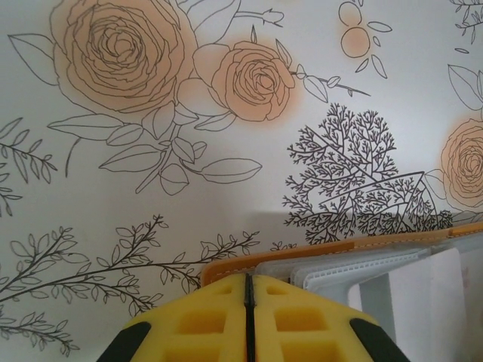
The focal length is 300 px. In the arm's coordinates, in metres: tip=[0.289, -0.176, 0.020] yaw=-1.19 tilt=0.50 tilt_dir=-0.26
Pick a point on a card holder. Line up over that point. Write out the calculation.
Card holder: at (302, 251)
Where the gripper would land: (242, 279)
Error right in the image ≈ 0.024 m
Error up in the image ≈ 0.008 m
Image right, in the arm's axes = (cos(yaw), sin(yaw)) = (cos(-1.19), sin(-1.19)) = (0.372, -0.928)
Image up, in the arm's axes = (-sin(yaw), cos(yaw)) = (0.928, 0.372)
Move = error right × image right + error up × image up = 0.024 × (0.372, -0.928) + 0.008 × (0.928, 0.372) = (0.016, -0.019) m
New position = tip + move = (0.289, -0.176) + (0.016, -0.019) = (0.305, -0.195) m
Length of the move = √(0.016² + (-0.019)²) = 0.025 m
Lined up already (within 0.02 m)? 0.025 ≥ 0.02, so no
